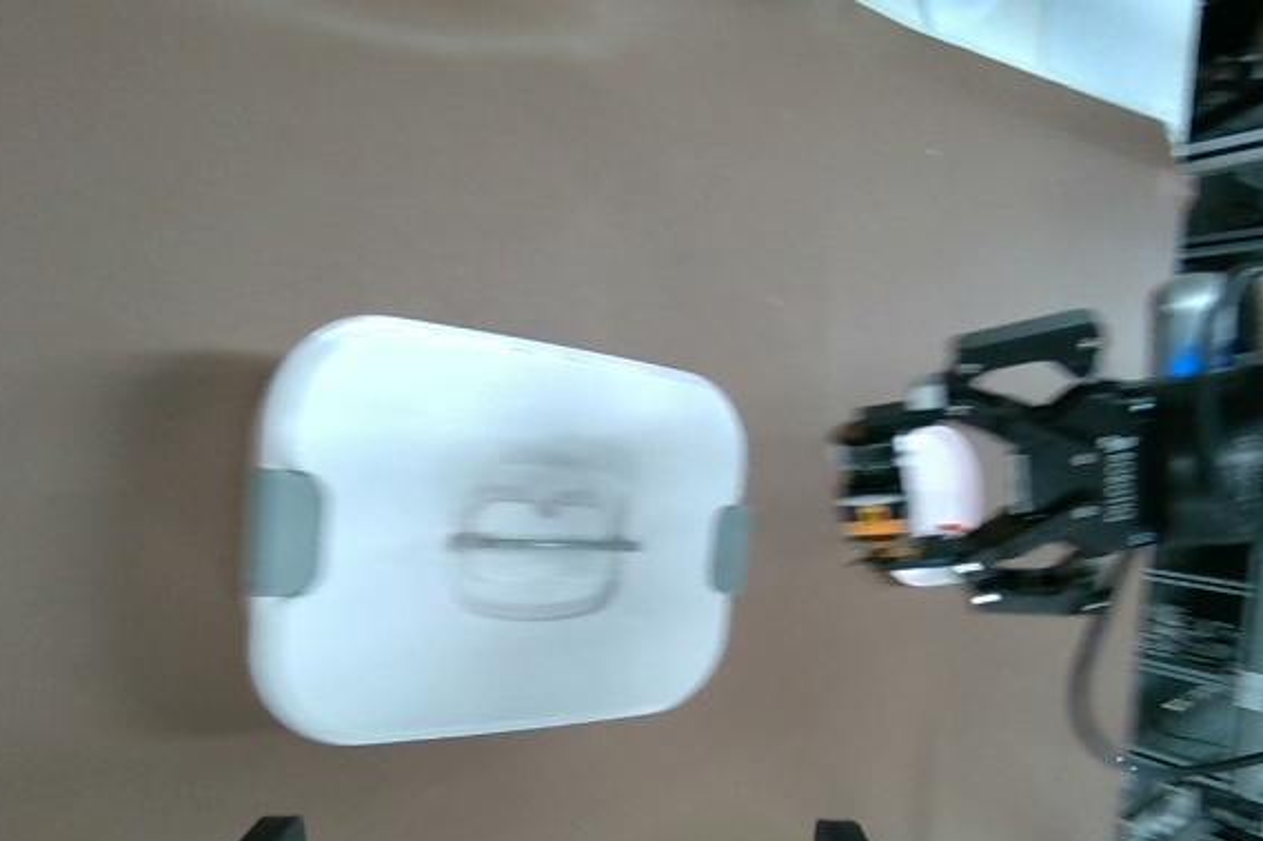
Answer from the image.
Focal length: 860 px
The box: how wide? Tell me briefly.
=> Probably around 0.239 metres.
